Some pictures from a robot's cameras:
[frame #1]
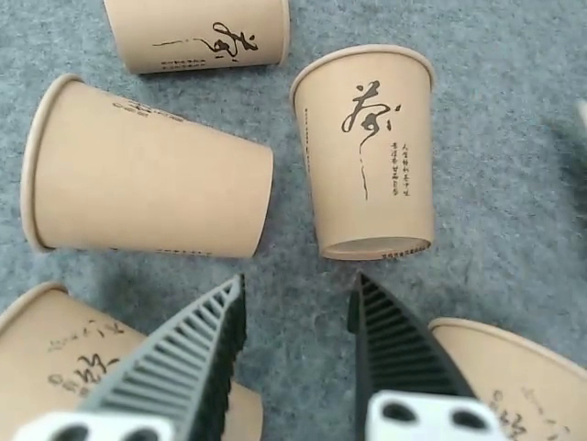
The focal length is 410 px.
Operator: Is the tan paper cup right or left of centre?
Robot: left
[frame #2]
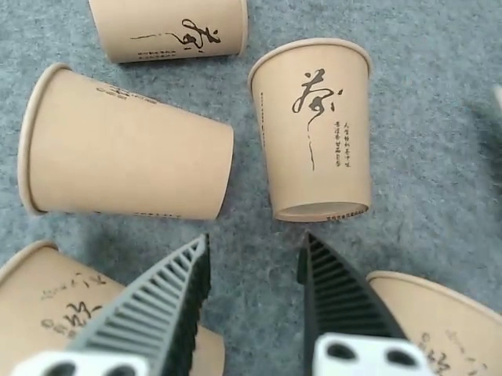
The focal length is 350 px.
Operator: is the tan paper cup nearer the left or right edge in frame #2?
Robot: left
